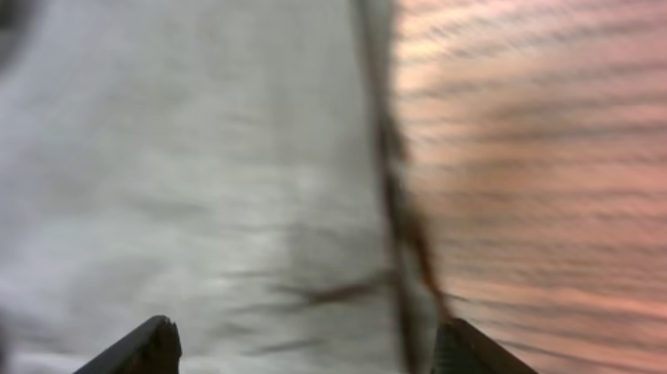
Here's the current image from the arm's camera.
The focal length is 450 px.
Prompt: Does the grey cloth seen at (144,178) lie on the left-hand or right-hand side of the gripper? Answer in a sentence.
Response: Compared with the jaws, the grey cloth seen at (144,178) is off to the left.

Prompt: If we only count the gripper's forward direction, how far is the grey cloth seen at (144,178) from the fingertips? Answer in a sentence.
Response: To be level with the grey cloth seen at (144,178), the gripper must still advance 10 centimetres.

